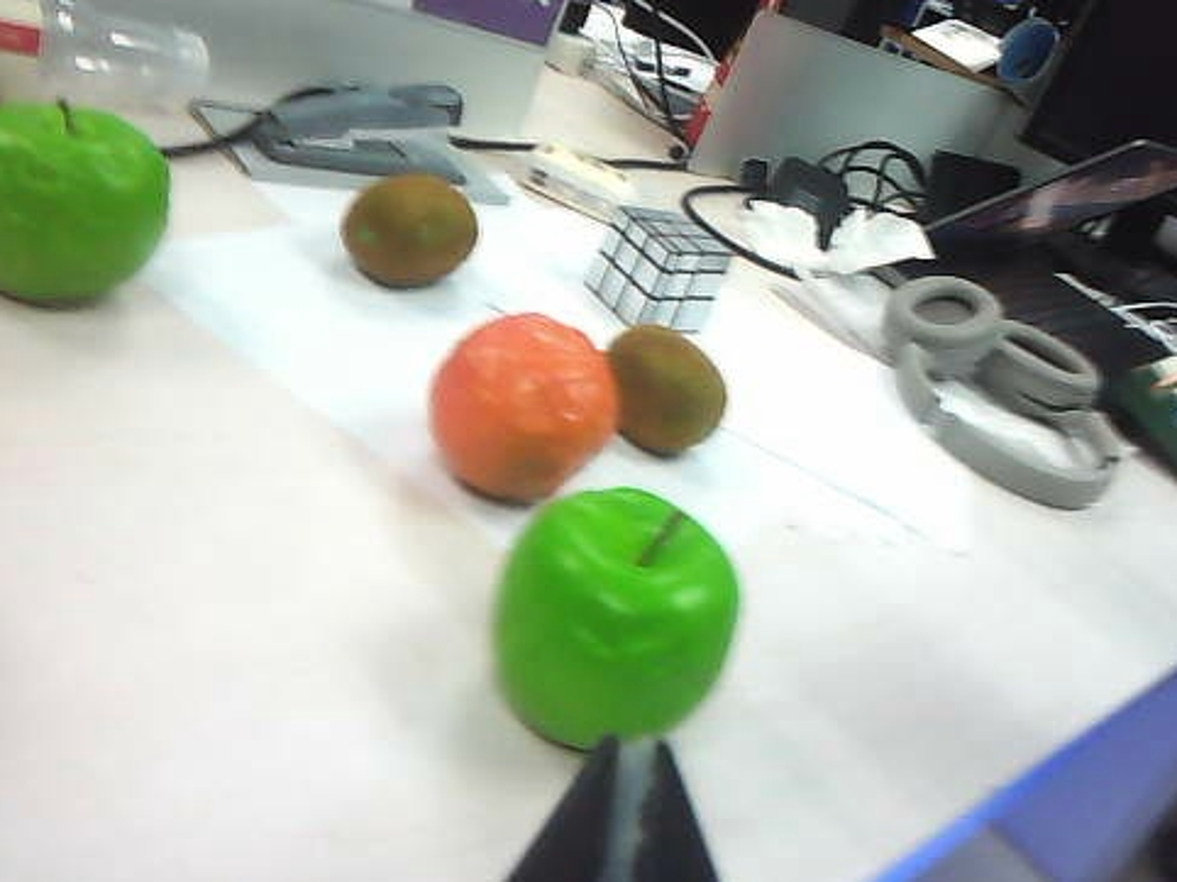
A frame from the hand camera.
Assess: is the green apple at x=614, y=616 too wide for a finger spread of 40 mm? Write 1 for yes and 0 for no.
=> 1
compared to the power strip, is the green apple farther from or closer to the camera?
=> Closer
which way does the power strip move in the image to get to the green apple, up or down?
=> Down
